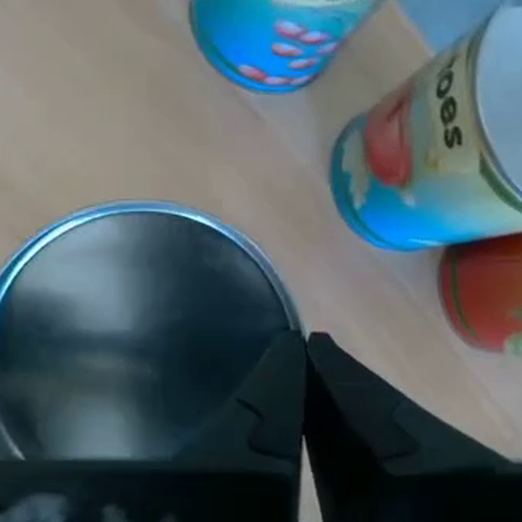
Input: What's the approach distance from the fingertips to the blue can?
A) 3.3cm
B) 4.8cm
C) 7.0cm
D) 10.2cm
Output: D)
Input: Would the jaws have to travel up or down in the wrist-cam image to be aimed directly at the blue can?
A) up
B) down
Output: A)
